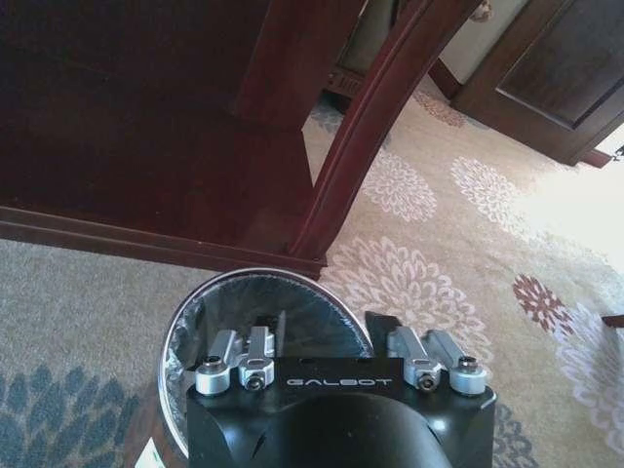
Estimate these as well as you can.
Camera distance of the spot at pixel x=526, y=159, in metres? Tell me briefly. The z-distance from the camera to the spot at pixel x=526, y=159 is 1.881 m.
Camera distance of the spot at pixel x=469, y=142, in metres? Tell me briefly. The z-distance from the camera to the spot at pixel x=469, y=142 is 1.688 m.
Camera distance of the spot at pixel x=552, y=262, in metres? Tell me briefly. The z-distance from the camera to the spot at pixel x=552, y=262 is 1.287 m.
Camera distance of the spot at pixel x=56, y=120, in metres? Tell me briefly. The z-distance from the camera to the spot at pixel x=56, y=120 is 0.661 m.
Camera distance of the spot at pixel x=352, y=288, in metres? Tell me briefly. The z-distance from the camera to the spot at pixel x=352, y=288 is 0.811 m.
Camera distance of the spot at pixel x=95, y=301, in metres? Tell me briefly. The z-distance from the camera to the spot at pixel x=95, y=301 is 0.562 m.
